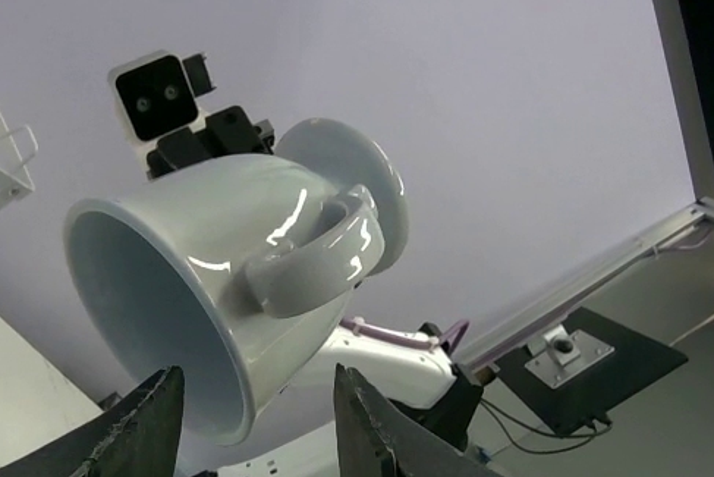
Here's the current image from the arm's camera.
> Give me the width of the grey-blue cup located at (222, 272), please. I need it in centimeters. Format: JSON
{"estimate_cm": 7.0}
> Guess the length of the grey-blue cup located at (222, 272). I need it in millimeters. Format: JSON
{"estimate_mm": 118}
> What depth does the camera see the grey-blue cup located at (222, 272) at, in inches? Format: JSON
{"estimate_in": 5.8}
